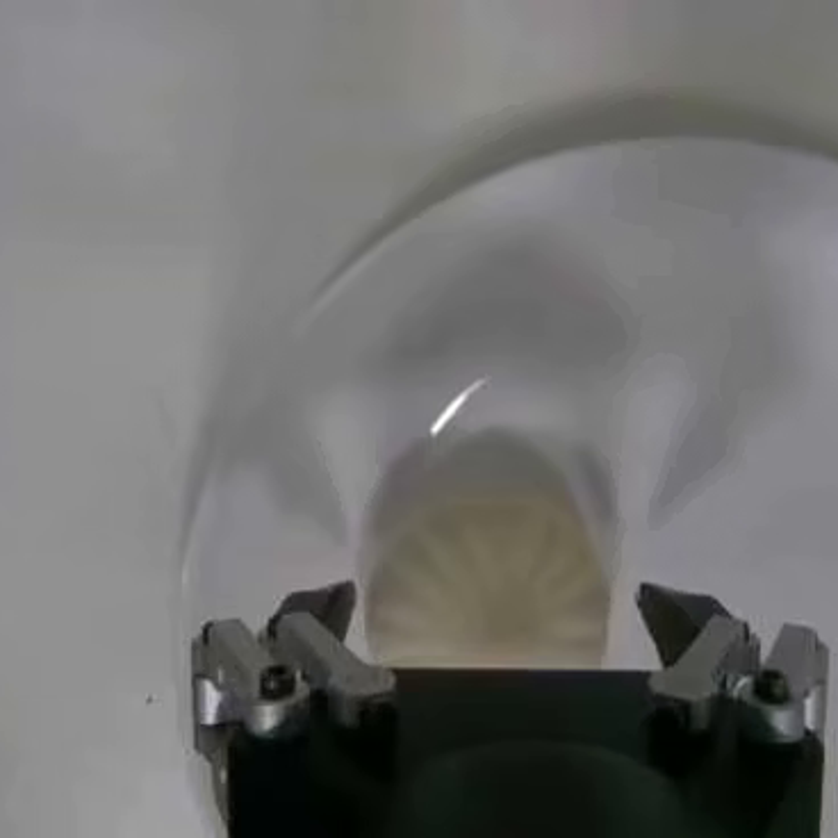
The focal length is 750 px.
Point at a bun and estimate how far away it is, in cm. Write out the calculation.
Location: (486, 565)
Edge pixels: (370, 579), (604, 579)
Apparent size = 604 - 370 = 234 px
True size ~ 7.8 cm
Distance from the camera = focal length * true size / apparent size = 750 * 7.8 / 234 = 25.0 cm
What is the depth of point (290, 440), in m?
0.234
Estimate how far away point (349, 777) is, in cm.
13.2
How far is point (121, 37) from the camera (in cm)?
23.1
